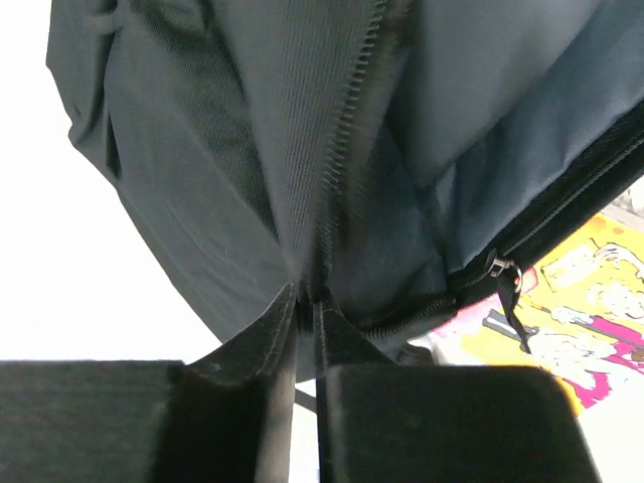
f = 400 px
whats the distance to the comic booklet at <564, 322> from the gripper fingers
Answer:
0.165 metres
